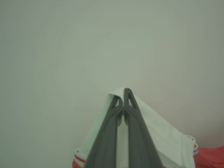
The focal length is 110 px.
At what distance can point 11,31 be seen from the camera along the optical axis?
26.2cm

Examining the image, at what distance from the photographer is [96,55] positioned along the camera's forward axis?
30.7 cm

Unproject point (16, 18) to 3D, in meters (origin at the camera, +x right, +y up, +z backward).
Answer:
(-0.209, 0.145, -0.259)

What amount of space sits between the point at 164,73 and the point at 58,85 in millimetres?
308

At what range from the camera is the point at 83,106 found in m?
0.302

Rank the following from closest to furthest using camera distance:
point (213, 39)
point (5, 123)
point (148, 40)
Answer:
point (5, 123) < point (148, 40) < point (213, 39)

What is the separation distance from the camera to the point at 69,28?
287 mm

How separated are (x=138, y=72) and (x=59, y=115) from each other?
23.4cm

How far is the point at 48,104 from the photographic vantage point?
261 mm

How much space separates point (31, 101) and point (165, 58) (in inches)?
14.41

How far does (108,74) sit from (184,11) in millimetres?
292

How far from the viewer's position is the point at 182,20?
0.322 meters

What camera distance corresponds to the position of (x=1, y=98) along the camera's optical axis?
0.795ft

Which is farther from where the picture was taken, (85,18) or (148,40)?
(148,40)

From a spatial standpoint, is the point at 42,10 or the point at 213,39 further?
the point at 213,39

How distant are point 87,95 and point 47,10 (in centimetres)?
21.8

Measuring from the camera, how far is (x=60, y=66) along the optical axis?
0.957ft

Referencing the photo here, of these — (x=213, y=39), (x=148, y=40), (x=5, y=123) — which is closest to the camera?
(x=5, y=123)

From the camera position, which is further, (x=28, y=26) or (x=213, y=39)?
(x=213, y=39)

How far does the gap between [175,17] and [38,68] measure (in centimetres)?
39.1

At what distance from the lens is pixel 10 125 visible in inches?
9.84

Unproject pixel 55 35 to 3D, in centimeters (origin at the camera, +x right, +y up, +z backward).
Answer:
(-13.6, 11.6, -28.4)

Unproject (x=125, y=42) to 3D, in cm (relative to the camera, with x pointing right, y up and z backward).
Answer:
(3.7, 11.3, -31.0)
